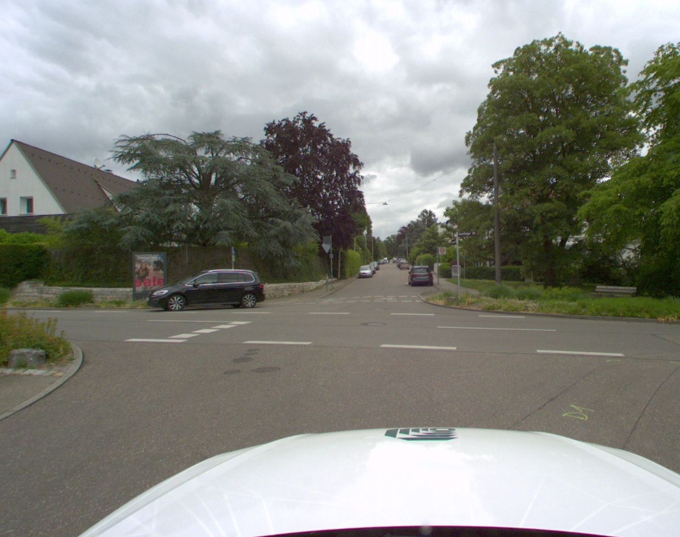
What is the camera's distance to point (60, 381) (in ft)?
23.0

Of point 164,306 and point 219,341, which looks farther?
point 164,306

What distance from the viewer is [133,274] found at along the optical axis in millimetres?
22297

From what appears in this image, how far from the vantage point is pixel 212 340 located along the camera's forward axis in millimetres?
9651

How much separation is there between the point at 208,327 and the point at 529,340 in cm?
808

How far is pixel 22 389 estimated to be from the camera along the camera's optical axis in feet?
21.8

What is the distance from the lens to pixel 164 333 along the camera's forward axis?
11.3 metres

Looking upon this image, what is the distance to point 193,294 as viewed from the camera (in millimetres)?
18381

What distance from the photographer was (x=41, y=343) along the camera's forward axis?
8.73 metres

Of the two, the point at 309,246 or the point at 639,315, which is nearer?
the point at 639,315

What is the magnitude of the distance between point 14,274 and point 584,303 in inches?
1062

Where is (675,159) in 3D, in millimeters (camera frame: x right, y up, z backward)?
(13220, 4240, -14905)

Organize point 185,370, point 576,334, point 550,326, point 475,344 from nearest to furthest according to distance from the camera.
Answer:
point 185,370, point 475,344, point 576,334, point 550,326

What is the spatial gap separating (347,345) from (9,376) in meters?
5.17

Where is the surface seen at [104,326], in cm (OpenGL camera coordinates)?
(-624, -155, -1310)

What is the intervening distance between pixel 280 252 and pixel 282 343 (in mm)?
19374

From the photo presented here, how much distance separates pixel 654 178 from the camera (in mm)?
15102

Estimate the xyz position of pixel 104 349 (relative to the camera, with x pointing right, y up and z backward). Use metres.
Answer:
(-4.56, -1.59, -9.60)

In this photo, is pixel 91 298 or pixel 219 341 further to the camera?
pixel 91 298

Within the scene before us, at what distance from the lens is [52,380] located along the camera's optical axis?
712 centimetres

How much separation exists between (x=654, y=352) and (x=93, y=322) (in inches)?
577

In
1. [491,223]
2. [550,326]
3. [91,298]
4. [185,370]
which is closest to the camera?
[185,370]

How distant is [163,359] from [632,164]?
17847 millimetres
